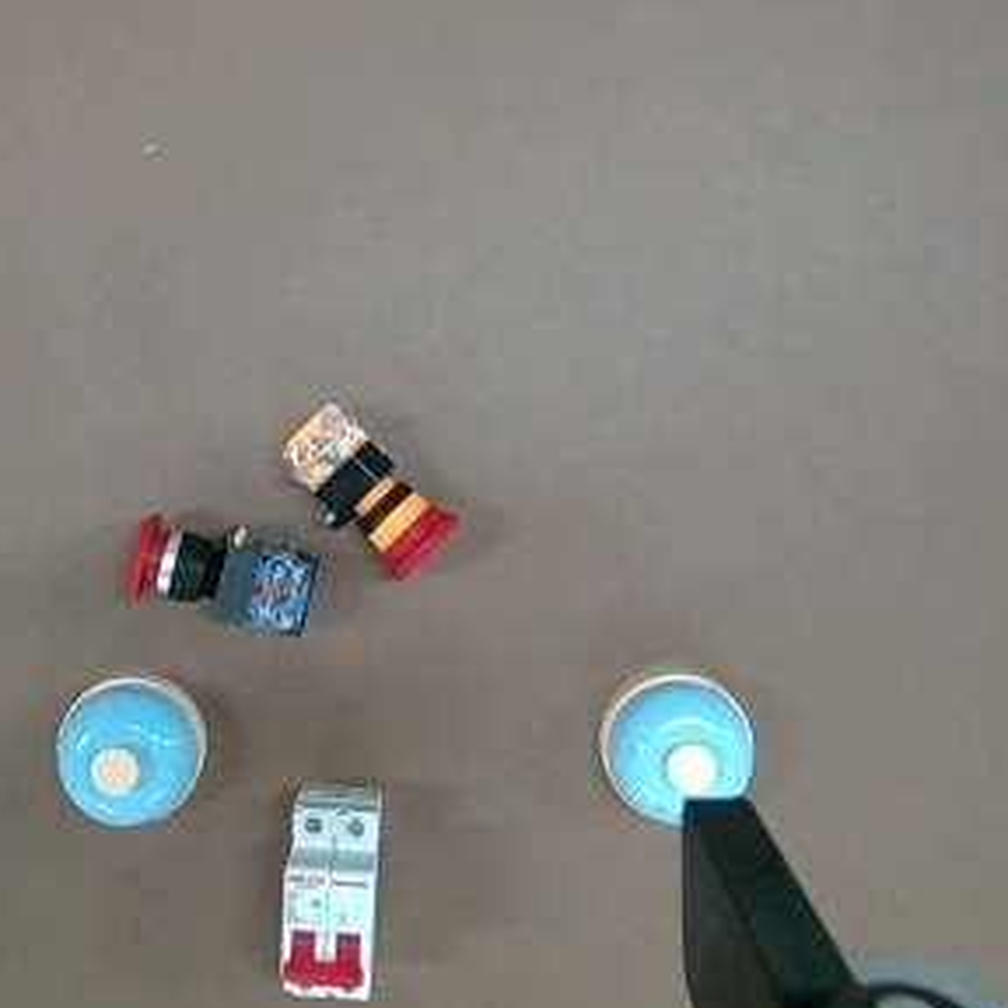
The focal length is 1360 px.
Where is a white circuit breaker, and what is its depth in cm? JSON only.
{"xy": [337, 817], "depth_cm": 55.6}
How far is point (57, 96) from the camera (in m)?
0.61
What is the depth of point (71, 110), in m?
0.61
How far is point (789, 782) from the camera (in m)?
0.59
